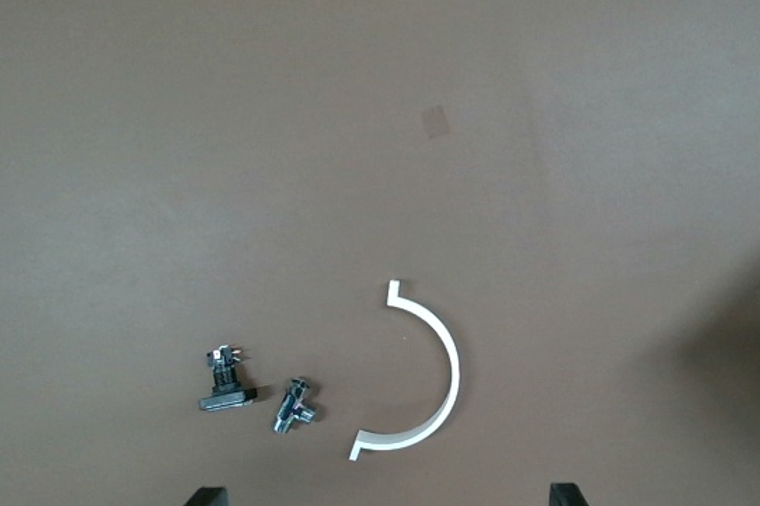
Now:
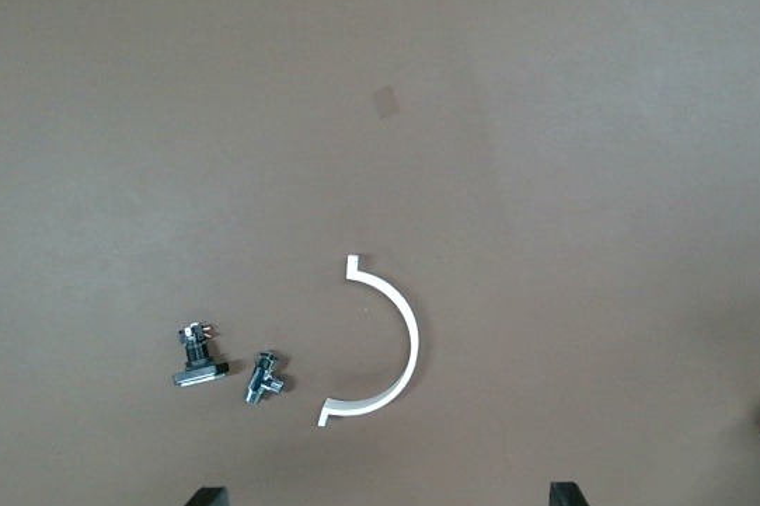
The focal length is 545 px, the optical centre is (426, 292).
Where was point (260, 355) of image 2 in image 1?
[291, 382]
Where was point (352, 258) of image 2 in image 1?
[394, 283]
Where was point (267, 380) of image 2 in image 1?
[297, 409]
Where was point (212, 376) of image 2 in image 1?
[240, 402]
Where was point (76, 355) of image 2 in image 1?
[98, 374]
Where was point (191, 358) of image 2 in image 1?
[219, 382]
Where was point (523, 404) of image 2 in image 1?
[567, 444]
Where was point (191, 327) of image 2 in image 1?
[220, 349]
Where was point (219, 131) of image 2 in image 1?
[260, 146]
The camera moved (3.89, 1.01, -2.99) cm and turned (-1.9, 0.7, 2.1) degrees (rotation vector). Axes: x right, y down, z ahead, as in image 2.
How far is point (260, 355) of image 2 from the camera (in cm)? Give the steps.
Same point in image 1: (291, 382)
Lens distortion: small
With the camera's turn undone = (291, 382) rotated by (1.9, -0.7, -2.1) degrees = (288, 369)
Disparity in x = 288 − 260 = 28 px
Pixels from centre = 288 − 426 = -138 px
Depth = (focal length × move right − pixels from centre × move ahead) ÷ disparity = (545 × 3.89 − (-138) × (-2.99)) ÷ 28 = (2120.05 − 412.62) ÷ 28 = 1707.43 ÷ 28 = 61.0 cm
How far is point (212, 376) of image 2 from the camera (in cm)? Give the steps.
Same point in image 1: (240, 402)
Lens distortion: small
With the camera's turn undone = (240, 402) rotated by (1.9, -0.7, -2.1) degrees = (238, 391)
Disparity in x = 238 − 212 = 26 px
Pixels from centre = 238 − 426 = -188 px
Depth = (focal length × move right − pixels from centre × move ahead) ÷ disparity = (545 × 3.89 − (-188) × (-2.99)) ÷ 26 = (2120.05 − 562.12) ÷ 26 = 1557.93 ÷ 26 = 59.9 cm
